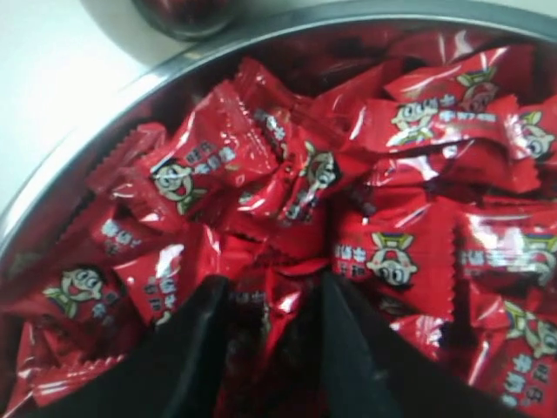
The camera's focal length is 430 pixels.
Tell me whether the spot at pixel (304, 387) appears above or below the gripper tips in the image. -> below
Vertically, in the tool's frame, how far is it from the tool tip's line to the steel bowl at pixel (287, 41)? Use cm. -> up 6.8 cm
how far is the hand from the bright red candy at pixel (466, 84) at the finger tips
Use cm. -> 8.3 cm
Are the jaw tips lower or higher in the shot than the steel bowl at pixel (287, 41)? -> lower
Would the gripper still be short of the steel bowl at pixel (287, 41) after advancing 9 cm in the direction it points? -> no
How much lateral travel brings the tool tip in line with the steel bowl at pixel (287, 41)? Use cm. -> right 0.4 cm
